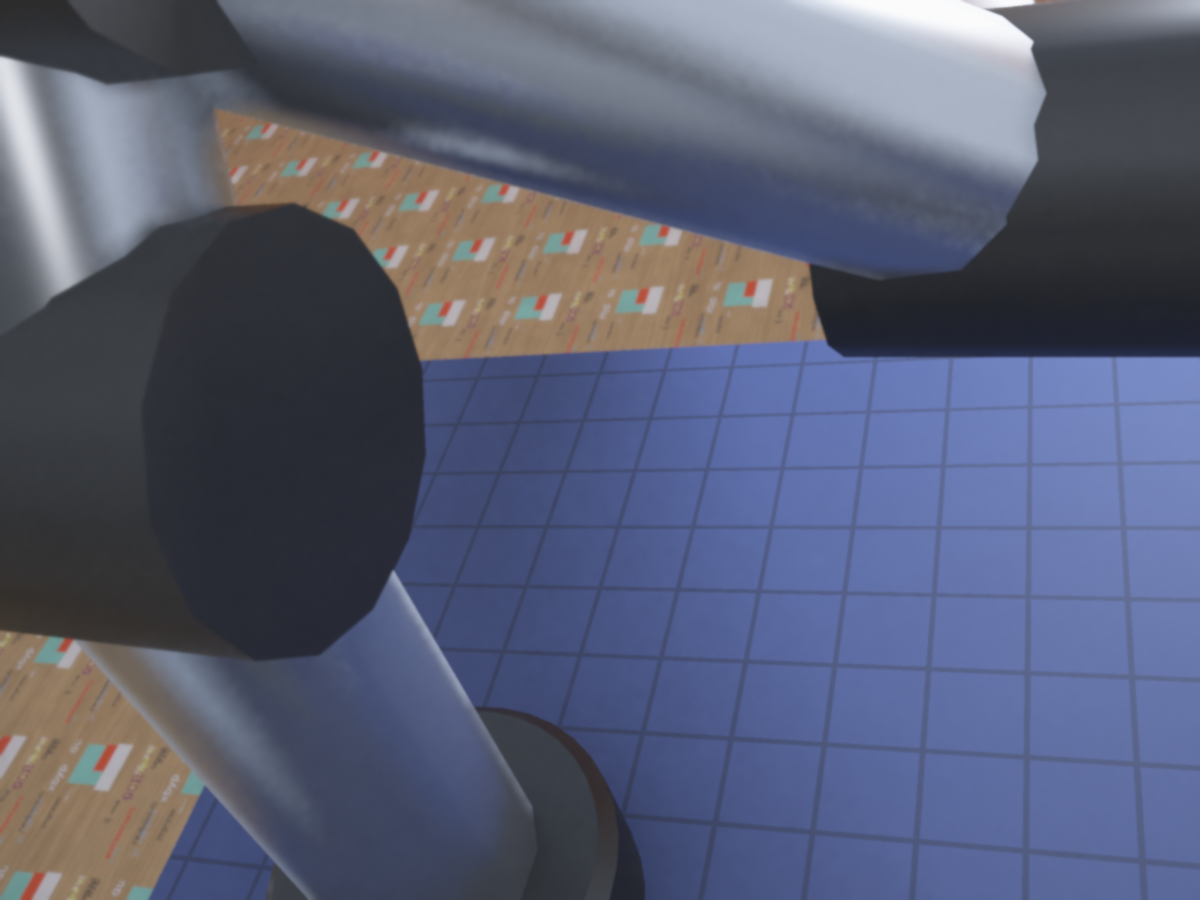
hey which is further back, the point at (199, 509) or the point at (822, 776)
The point at (822, 776) is the more distant one.
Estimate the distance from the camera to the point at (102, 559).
It's about 0.172 m away.
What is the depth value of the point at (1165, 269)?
0.221 m or so.
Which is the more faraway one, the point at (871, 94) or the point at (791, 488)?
The point at (791, 488), I'd say.
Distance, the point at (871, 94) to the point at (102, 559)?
Somewhere around 0.140 m.
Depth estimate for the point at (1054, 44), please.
The depth is 0.225 m.
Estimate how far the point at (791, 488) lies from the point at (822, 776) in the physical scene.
0.107 m
